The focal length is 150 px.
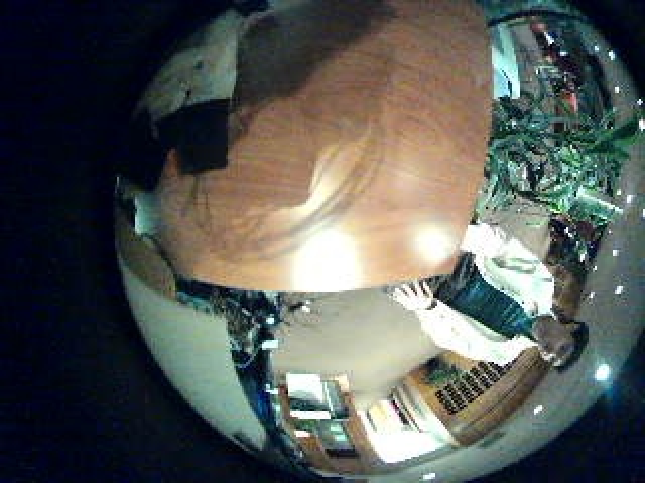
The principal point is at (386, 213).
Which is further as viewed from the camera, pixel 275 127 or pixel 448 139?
pixel 448 139

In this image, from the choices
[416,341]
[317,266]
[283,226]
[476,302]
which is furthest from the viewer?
[416,341]

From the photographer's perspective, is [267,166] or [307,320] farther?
[307,320]

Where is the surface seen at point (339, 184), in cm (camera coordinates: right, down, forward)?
(-4.5, -2.7, 13.8)

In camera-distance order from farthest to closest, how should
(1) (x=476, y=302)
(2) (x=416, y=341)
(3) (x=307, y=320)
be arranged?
(2) (x=416, y=341) → (3) (x=307, y=320) → (1) (x=476, y=302)

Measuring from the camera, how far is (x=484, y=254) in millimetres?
546

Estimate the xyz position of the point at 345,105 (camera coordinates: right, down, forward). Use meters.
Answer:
(-0.038, -0.097, 0.116)

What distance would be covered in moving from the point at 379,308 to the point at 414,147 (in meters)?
1.57

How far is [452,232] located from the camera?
0.718 ft

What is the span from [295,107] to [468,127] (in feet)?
0.67

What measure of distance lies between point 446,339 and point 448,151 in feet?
2.42

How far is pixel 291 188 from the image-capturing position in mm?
122

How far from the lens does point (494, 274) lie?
49.7 cm

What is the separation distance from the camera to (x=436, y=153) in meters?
0.17

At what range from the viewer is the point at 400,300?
0.51 m

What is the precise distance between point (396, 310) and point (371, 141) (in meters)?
1.72

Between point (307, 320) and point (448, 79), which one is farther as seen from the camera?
point (307, 320)

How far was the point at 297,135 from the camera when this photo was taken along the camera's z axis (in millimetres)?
110

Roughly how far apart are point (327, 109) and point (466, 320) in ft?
2.27

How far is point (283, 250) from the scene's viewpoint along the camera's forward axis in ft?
0.44

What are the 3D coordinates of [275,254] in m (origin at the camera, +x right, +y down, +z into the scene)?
(-0.117, 0.044, 0.132)

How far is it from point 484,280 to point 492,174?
0.42 metres

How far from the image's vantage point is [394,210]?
0.553ft
